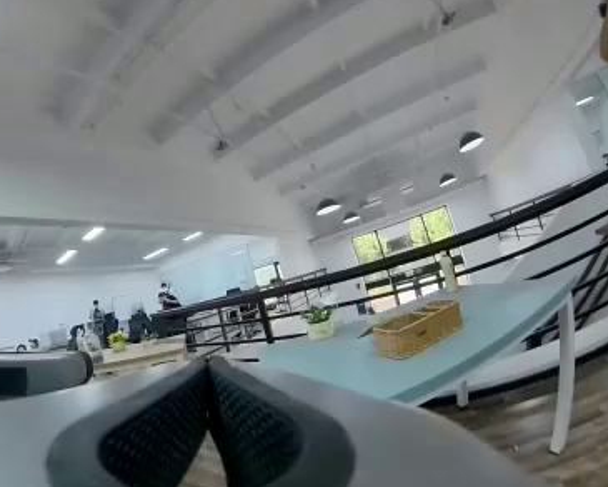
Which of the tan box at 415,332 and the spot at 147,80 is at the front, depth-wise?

the tan box at 415,332

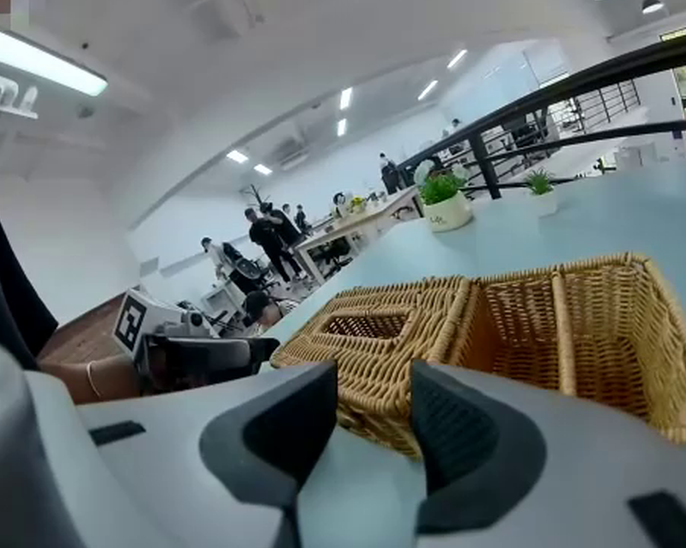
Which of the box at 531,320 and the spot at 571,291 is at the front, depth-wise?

the spot at 571,291

